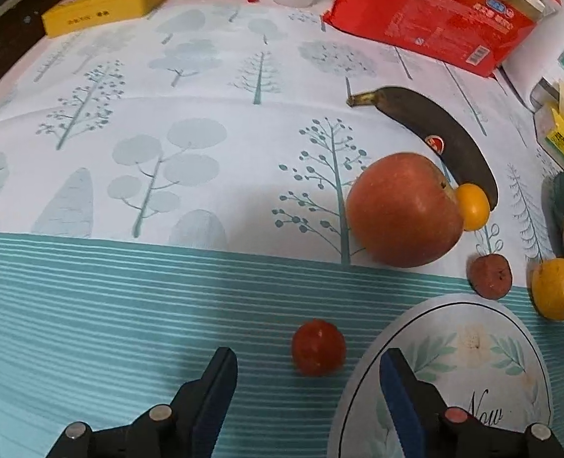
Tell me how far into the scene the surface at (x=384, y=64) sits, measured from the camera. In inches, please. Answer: around 12.0 inches
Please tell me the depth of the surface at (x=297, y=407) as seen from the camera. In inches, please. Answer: around 5.3 inches
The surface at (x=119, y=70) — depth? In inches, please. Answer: around 9.7 inches
